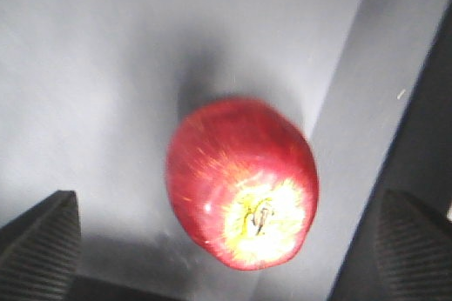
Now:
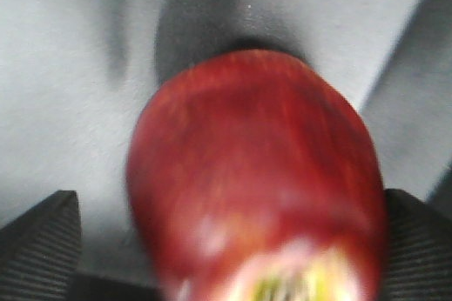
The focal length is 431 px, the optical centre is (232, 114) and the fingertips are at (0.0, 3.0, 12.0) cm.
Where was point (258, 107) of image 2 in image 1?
[242, 117]
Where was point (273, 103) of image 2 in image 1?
[250, 115]
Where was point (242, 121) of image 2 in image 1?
[234, 124]
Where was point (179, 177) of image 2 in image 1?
[200, 153]
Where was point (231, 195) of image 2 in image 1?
[229, 157]
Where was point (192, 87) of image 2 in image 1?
[204, 114]
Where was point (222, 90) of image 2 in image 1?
[221, 113]
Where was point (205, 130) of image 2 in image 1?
[213, 130]
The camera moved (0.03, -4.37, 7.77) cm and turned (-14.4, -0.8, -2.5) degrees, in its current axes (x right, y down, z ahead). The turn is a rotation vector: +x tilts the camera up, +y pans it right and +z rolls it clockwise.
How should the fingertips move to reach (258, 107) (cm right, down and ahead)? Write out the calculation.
In image 1: (242, 117)
Lens distortion: small
With the camera's turn undone = (242, 117) rotated by (14.4, 0.8, 2.5) degrees = (251, 7)
Parallax in y = 7 - 107 = -100 px
Pixels from centre = 7 - 114 = -107 px
Depth = (focal length · move down - pixels from centre · move ahead) / parallax = (431 · (-4.37) - (-107) · 7.77) / (-100) = (-1883.47 - (-831.39)) / (-100) = -1052.08 / (-100) = 10.5 cm
Right of the camera = (x - centre x) · depth / focal length = (258 - 232) · 10.5 / 431 = 0.6 cm
Down from the camera = (y - centre y) · depth / focal length = (107 - 114) · 10.5 / 431 = -0.2 cm
Offset = (right, down, depth) - fingertips = (0.6, -0.2, 10.5) - (0.0, 3.0, 12.0) = (0.6, -3.2, -1.5) cm
Between the fingers? no
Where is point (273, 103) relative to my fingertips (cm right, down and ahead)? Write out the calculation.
In image 1: (250, 115)
Lens distortion: small
With the camera's turn undone = (250, 115) rotated by (14.4, 0.8, 2.5) degrees = (259, 5)
Parallax in y = 5 - 103 = -98 px
Pixels from centre = 5 - 114 = -109 px
Depth = (focal length · move down - pixels from centre · move ahead) / parallax = (431 · (-4.37) - (-109) · 7.77) / (-98) = (-1883.47 - (-846.93)) / (-98) = -1036.54 / (-98) = 10.6 cm
Right of the camera = (x - centre x) · depth / focal length = (273 - 232) · 10.6 / 431 = 1.0 cm
Down from the camera = (y - centre y) · depth / focal length = (103 - 114) · 10.6 / 431 = -0.3 cm
Offset = (right, down, depth) - fingertips = (1.0, -0.3, 10.6) - (0.0, 3.0, 12.0) = (1.0, -3.3, -1.4) cm
Between the fingers? no
